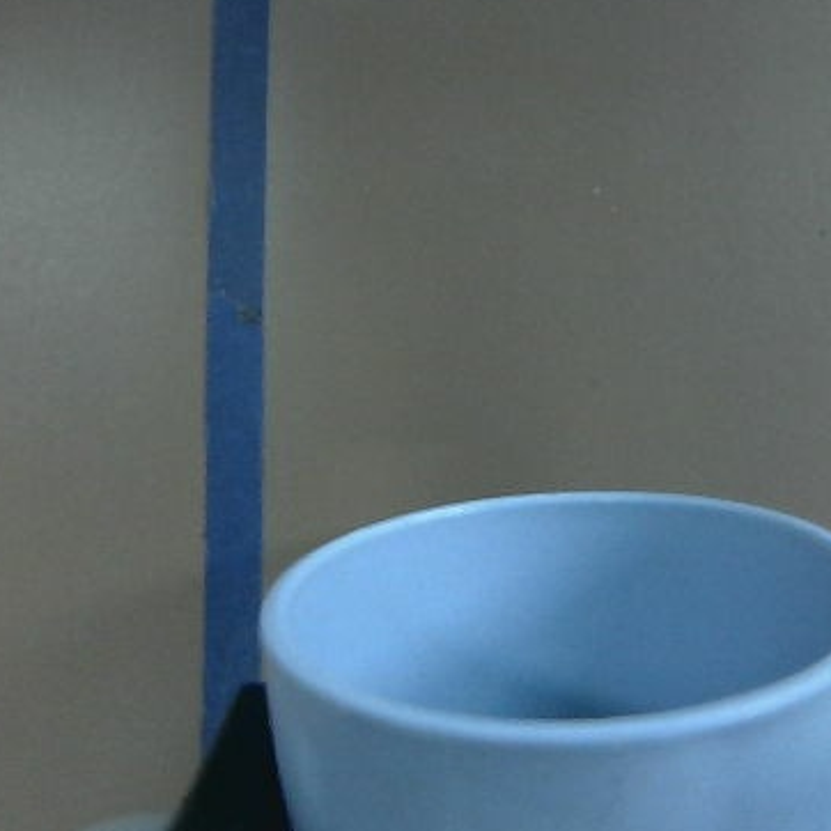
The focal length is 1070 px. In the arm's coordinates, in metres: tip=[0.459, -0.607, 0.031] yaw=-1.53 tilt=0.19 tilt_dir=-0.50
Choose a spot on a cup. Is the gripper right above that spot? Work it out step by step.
Cup: at (540, 687)
Spot straight below the gripper: (566, 720)
Gap right in the picture ≈ -0.002 m
Gap up in the picture ≈ 0.002 m
Picture right, in the arm's axes = (cos(yaw), sin(yaw)) = (cos(-1.53), sin(-1.53)) = (0.041, -0.999)
Picture up, in the arm's axes = (-sin(yaw), cos(yaw)) = (0.999, 0.041)
Move = gap right · picture right + gap up · picture up = -0.002 · (0.041, -0.999) + 0.002 · (0.999, 0.041) = (0.002, 0.002) m
New position = tip + move = (0.459, -0.607) + (0.002, 0.002) = (0.461, -0.605) m
Length of the move = √(0.002² + 0.002²) = 0.003 m
Lined up (within 0.02 m)? 0.003 < 0.02, so yes
